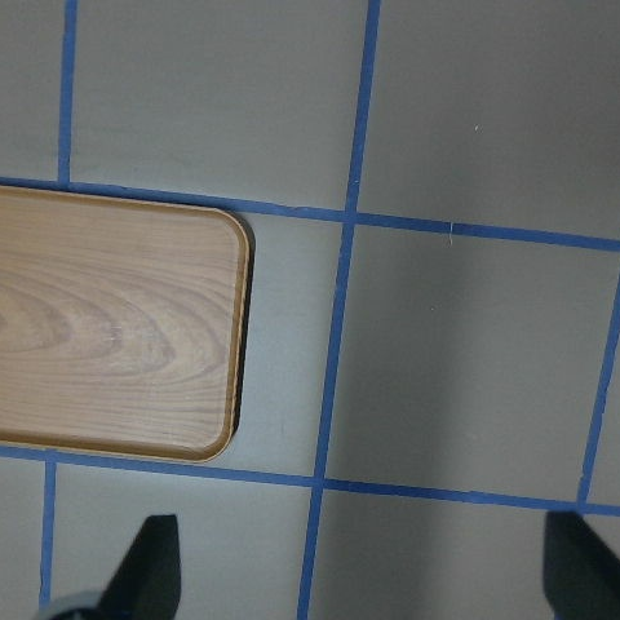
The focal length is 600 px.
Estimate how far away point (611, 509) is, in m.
0.547
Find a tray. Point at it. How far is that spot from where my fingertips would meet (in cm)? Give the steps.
Where the fingertips would meet: at (357, 526), depth ≈ 16.0 cm
Tray: at (67, 319), depth ≈ 51.7 cm
Forward = object depth - fingertip depth = 51.7 - 16.0 = 35.7 cm
Right of the fingertips ≈ -22.4 cm
Down from the fingertips ≈ -4.9 cm
Total distance = √(forward² + right² + down²) = √(35.7² + (-22.4)² + (-4.9)²) = 42.4 cm
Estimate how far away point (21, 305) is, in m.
0.515
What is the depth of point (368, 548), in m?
0.552
